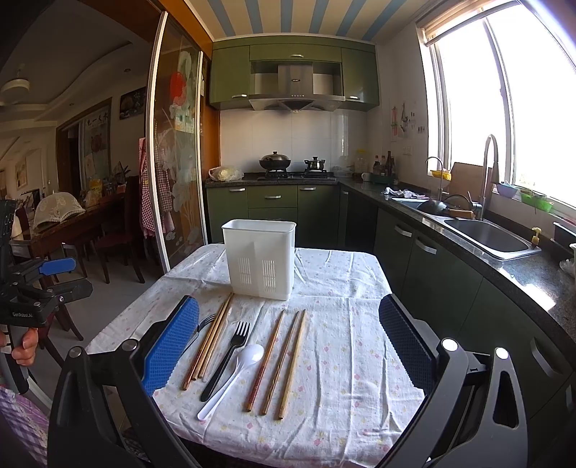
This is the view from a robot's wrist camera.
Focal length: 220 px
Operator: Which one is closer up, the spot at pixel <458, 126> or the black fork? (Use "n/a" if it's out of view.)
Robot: The black fork
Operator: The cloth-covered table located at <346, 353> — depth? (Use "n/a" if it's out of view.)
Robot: ~31.9 centimetres
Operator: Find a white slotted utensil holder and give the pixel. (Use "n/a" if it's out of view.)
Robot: <260, 258>
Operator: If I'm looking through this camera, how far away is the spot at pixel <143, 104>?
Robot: ~208.5 centimetres
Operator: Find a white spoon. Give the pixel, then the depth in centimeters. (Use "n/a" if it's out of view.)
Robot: <234, 378>, 27.2 centimetres
